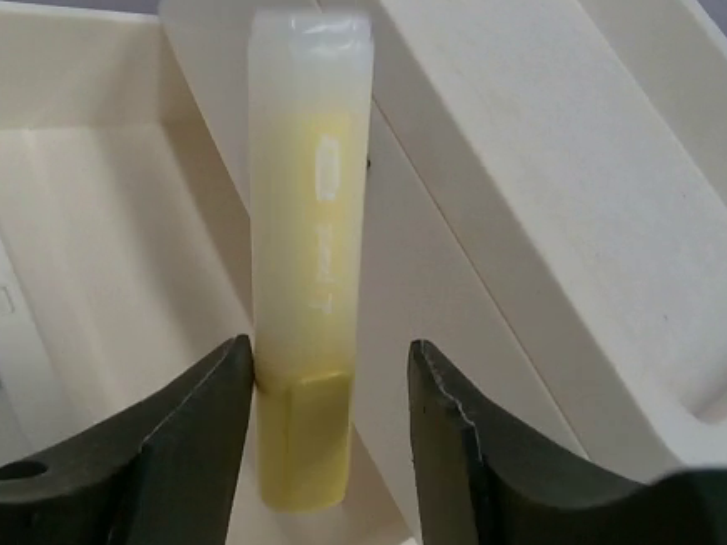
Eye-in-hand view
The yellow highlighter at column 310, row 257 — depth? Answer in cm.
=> approx. 13.4 cm
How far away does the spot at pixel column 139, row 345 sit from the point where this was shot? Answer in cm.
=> approx. 26.6 cm
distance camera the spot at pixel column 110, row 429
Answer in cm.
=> approx. 9.1 cm
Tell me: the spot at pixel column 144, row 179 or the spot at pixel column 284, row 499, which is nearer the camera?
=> the spot at pixel column 284, row 499
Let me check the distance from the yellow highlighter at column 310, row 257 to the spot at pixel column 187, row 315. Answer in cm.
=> approx. 16.5 cm
